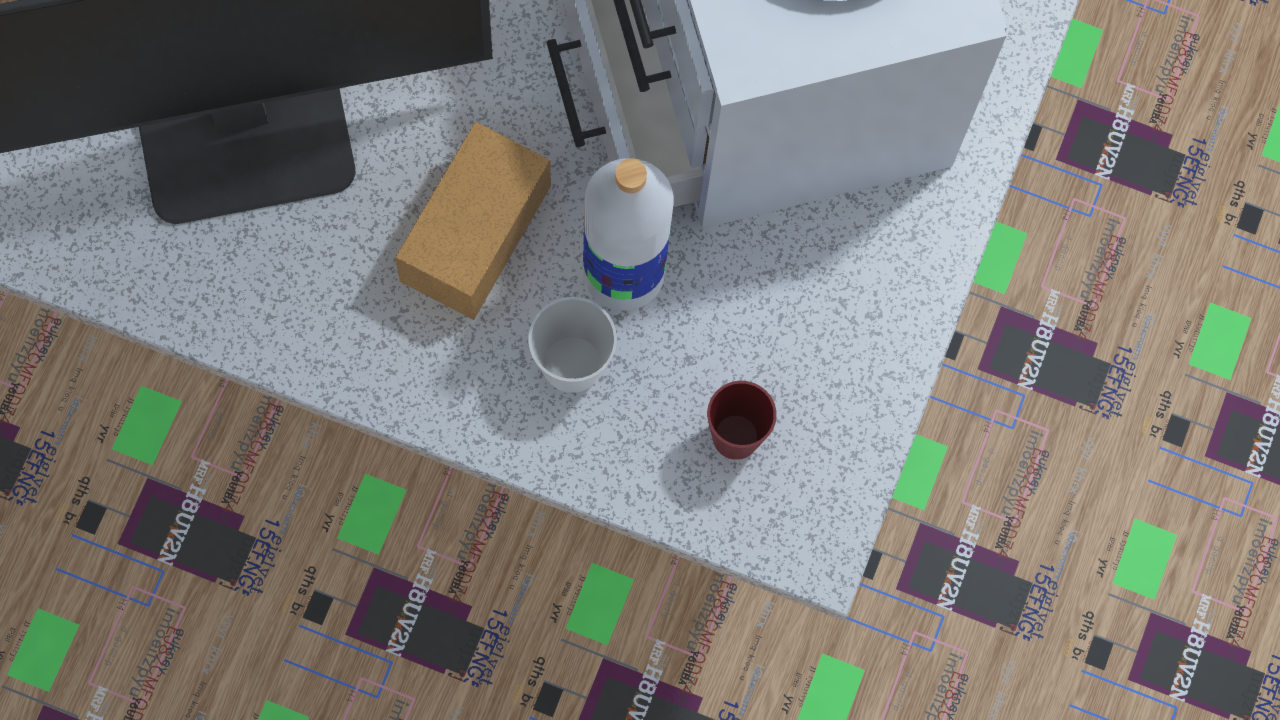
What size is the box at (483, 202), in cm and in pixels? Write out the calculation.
True size: about 18.6 cm
Edges: (430, 296), (518, 143)
Size in pixels = sqrt((518 - 430)^2 + (296 - 143)^2) = 177 px
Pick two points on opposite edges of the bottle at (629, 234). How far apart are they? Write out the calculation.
True size: about 8.5 cm
Edges: (584, 229), (668, 239)
Size in pixels = sqrt((668 - 584)^2 + (239 - 229)^2) = 85 px
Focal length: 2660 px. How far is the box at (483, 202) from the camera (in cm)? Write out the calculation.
Distance = focal length * true size / size in pixels = 2660 * 18.6 / 177 = 279.5 cm
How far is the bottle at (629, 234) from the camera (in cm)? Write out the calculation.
Distance = focal length * true size / size in pixels = 2660 * 8.5 / 85 = 266.0 cm
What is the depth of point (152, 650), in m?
3.582
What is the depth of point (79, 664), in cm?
357.4
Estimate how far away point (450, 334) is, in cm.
282.9
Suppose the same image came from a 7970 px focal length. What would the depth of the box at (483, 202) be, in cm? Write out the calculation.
Distance = focal length * true size / size in pixels = 7970 * 18.6 / 177 = 837.5 cm
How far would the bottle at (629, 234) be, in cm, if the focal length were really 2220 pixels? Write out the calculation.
Distance = focal length * true size / size in pixels = 2220 * 8.5 / 85 = 222.0 cm
